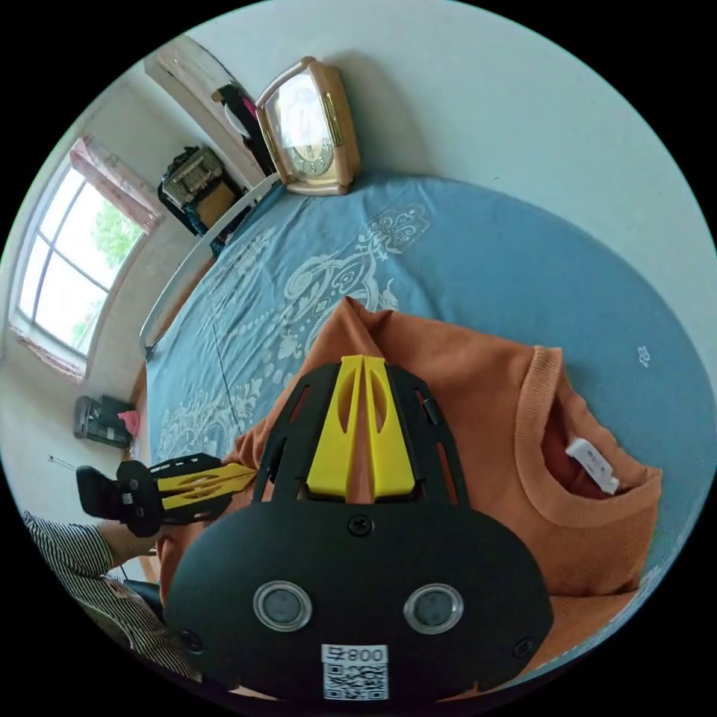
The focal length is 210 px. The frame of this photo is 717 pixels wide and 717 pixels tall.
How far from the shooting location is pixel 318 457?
67mm

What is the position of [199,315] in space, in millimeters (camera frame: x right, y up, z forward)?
(-416, 129, 437)

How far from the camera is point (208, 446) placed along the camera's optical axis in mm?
265

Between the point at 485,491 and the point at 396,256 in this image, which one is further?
the point at 396,256

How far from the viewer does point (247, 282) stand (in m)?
0.374

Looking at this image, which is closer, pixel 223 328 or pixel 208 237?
pixel 223 328

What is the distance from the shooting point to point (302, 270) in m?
0.306

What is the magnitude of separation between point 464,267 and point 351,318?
134 millimetres

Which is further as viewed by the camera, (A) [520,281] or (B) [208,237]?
(B) [208,237]

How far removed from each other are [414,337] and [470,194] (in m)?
0.261

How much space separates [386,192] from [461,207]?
14.8 cm

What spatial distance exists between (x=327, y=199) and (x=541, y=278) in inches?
17.11

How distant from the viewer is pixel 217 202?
3.719 ft

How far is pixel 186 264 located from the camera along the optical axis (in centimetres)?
47.7

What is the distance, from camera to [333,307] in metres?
0.250

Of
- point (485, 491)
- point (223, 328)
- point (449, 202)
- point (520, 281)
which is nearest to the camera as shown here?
point (485, 491)

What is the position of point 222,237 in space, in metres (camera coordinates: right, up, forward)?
(-1.188, 1.092, 1.370)

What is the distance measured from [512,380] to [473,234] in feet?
0.595

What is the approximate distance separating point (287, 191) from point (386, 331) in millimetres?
632

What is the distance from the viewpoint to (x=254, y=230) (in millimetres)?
482

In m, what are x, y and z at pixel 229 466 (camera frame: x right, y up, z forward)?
(-0.147, -0.113, 0.192)

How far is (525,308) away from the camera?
0.504 feet

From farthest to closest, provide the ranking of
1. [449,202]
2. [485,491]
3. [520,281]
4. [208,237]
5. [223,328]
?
[208,237] → [223,328] → [449,202] → [520,281] → [485,491]
